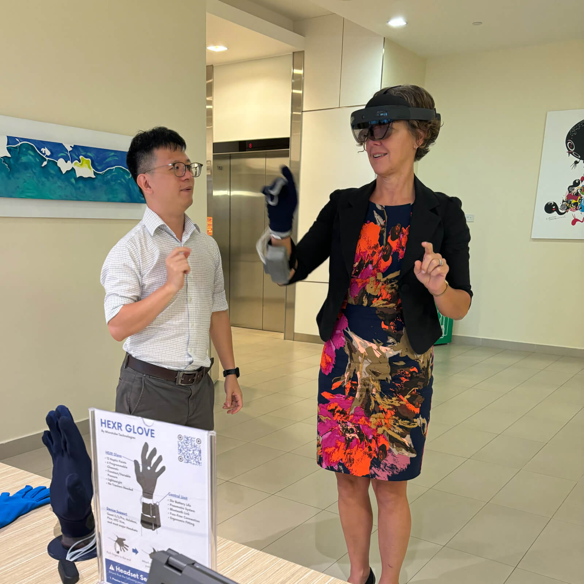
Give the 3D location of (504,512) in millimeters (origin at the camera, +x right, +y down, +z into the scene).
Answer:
(1119, 1158, 2814)

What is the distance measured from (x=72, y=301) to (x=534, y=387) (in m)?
4.20

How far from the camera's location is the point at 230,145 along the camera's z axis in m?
7.62

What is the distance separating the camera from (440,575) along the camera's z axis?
2.27 m

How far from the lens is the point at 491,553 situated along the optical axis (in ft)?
7.99

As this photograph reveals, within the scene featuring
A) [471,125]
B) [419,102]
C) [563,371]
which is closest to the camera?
[419,102]

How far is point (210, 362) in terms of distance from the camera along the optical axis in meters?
1.92

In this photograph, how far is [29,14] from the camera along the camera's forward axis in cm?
315

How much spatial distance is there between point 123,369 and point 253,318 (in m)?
6.12

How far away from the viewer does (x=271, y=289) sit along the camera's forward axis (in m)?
7.71

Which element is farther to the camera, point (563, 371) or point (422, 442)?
point (563, 371)

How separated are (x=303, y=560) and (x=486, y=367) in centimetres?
413

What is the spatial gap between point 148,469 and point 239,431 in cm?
316

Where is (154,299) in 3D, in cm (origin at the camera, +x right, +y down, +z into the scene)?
(-39, 2, 151)

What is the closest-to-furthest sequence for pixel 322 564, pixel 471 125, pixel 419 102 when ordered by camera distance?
pixel 419 102 < pixel 322 564 < pixel 471 125

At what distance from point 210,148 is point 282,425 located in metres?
3.61

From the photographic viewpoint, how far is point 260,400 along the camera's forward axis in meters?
4.62

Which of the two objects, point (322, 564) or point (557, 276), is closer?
point (322, 564)

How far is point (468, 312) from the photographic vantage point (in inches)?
293

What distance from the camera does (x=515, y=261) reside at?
6680mm

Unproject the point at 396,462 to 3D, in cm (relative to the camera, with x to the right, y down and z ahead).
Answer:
(34, 56, 176)

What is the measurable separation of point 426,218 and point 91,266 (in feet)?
8.88

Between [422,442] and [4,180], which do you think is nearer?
[422,442]
